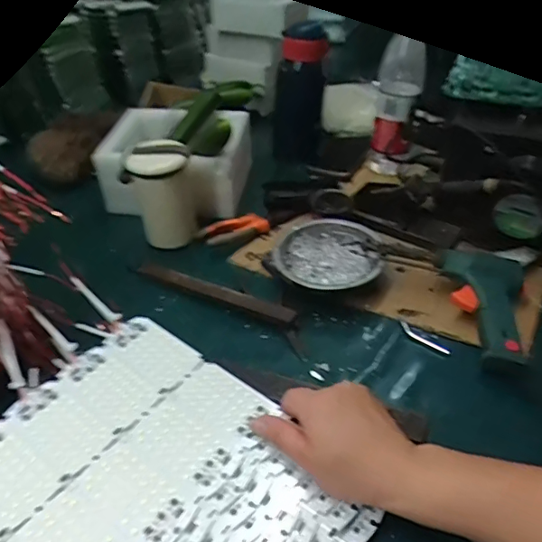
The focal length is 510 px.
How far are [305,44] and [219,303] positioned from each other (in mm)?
410

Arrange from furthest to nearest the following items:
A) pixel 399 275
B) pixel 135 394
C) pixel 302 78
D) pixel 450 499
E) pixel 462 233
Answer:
pixel 302 78, pixel 462 233, pixel 399 275, pixel 135 394, pixel 450 499

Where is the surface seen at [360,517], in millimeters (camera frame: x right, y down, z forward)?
(68, 186, 383)

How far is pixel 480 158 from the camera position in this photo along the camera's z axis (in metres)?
0.655

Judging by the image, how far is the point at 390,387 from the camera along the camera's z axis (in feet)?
1.640

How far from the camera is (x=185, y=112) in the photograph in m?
0.739

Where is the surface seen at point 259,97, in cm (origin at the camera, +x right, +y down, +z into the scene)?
(-2.0, -30.4, 88.7)

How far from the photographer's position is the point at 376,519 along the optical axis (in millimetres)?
381

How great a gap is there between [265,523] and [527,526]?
17.7 cm

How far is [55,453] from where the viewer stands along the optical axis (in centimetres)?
39.4

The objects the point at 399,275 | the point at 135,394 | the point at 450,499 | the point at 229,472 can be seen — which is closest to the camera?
the point at 450,499

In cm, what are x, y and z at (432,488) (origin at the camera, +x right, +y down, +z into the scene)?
(11.2, 15.1, 35.3)

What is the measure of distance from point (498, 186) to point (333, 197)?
0.644 ft

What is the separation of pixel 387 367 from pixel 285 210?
281mm

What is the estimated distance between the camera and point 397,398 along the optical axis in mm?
485

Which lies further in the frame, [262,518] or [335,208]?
[335,208]

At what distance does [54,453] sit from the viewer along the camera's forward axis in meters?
0.393

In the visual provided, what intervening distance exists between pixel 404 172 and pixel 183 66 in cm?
55.1

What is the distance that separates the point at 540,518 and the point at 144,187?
0.508 meters

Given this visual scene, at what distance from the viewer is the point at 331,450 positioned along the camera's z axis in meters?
0.373

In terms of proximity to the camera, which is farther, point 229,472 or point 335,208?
point 335,208

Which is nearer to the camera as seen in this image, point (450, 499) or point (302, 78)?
point (450, 499)

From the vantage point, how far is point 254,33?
2.646 ft
